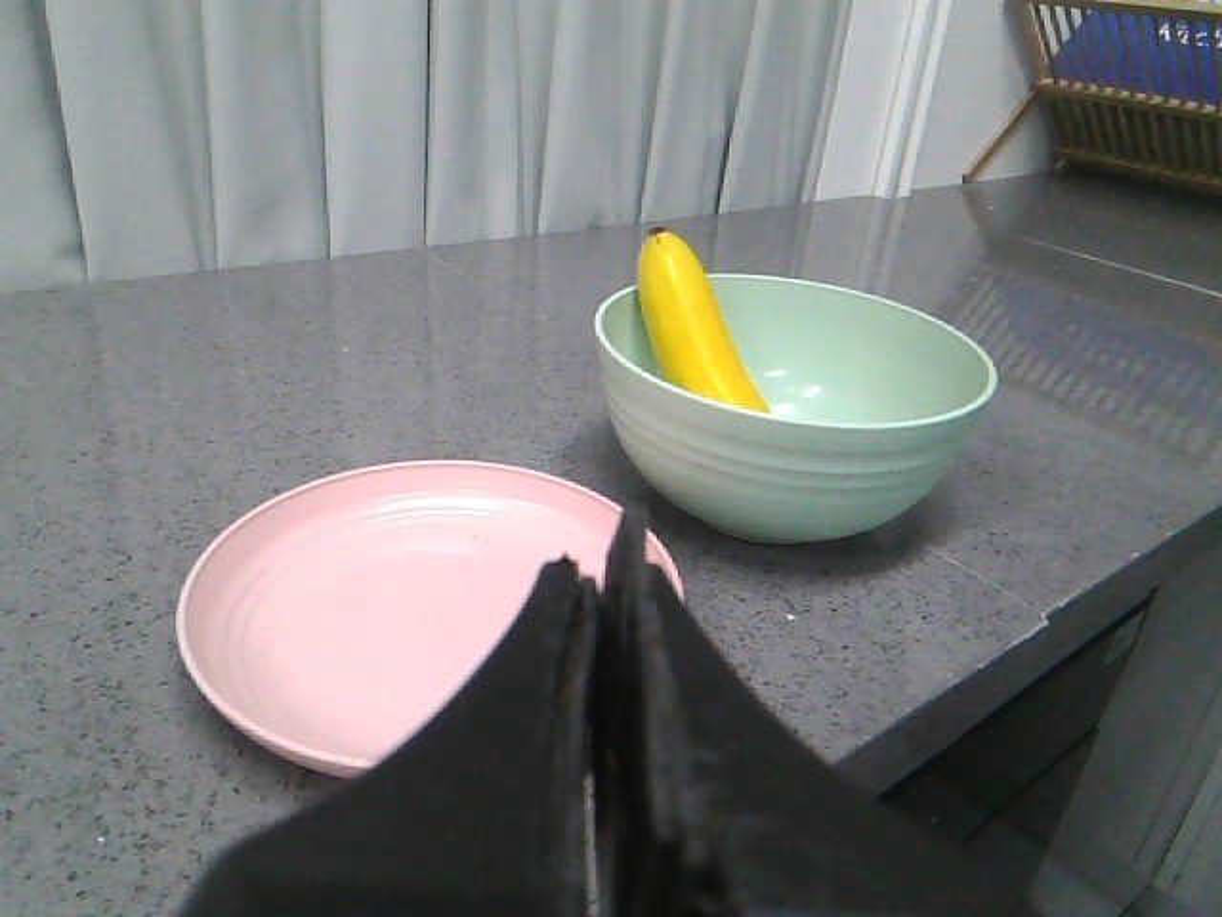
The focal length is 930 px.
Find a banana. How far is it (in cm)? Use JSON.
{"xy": [690, 335], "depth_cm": 49.1}
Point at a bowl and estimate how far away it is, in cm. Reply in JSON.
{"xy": [875, 390], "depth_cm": 53.2}
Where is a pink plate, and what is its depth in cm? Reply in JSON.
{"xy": [346, 606], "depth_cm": 39.1}
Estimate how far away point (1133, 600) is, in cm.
51.3
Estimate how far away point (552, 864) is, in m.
0.059
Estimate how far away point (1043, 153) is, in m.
1.466
